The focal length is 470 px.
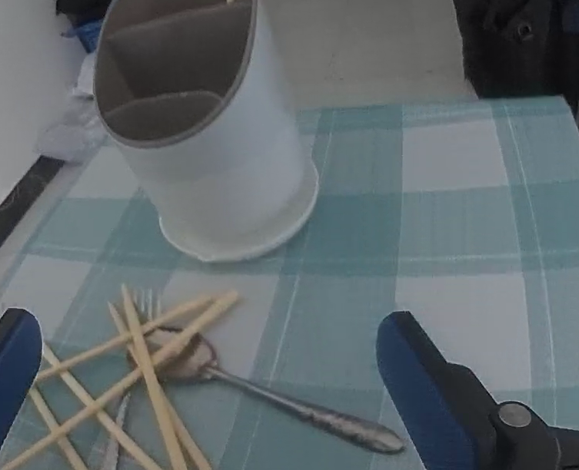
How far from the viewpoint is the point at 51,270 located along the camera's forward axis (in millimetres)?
337

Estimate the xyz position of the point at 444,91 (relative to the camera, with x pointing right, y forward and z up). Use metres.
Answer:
(0.391, 1.085, 0.340)

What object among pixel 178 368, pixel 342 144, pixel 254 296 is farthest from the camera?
pixel 342 144

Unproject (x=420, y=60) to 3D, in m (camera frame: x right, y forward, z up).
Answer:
(0.372, 1.198, 0.462)

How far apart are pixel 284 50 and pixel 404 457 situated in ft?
4.539

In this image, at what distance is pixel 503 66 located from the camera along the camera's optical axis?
452 millimetres

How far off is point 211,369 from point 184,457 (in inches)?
2.05

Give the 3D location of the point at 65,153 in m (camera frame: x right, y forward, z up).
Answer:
(-0.593, 1.148, 0.211)

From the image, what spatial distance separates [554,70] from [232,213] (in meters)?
0.400

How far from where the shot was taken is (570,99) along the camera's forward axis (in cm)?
46.9

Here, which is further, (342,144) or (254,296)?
(342,144)

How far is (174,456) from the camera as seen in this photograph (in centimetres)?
21.4

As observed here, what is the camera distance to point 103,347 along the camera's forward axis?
0.271m

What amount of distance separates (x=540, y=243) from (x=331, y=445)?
16.6 cm

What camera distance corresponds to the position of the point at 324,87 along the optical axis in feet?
3.965

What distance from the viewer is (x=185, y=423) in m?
0.235

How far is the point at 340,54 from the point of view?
131.4 centimetres

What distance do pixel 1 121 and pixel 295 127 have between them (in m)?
1.086

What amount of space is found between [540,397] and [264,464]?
138mm

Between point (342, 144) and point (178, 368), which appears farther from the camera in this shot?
point (342, 144)

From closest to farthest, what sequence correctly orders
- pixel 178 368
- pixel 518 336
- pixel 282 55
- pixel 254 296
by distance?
1. pixel 518 336
2. pixel 178 368
3. pixel 254 296
4. pixel 282 55

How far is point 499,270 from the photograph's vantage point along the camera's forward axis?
25.5 cm

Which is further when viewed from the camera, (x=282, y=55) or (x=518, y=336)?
(x=282, y=55)
